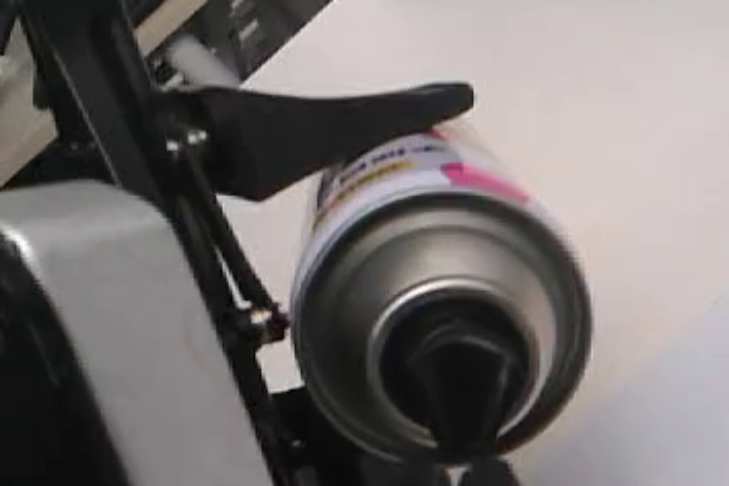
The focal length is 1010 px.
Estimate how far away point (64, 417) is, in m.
0.137
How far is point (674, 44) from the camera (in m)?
0.506
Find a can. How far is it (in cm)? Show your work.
Pixel: (441, 314)
Endpoints: (300, 367), (565, 240)
Size in the image = sqrt((565 - 300)^2 + (367 - 240)^2) = 294 px
Actual size: about 5.4 cm
Distance from the camera = focal length * actual size / size in the image = 1010 * 5.4 / 294 = 18.6 cm
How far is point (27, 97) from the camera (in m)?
1.576
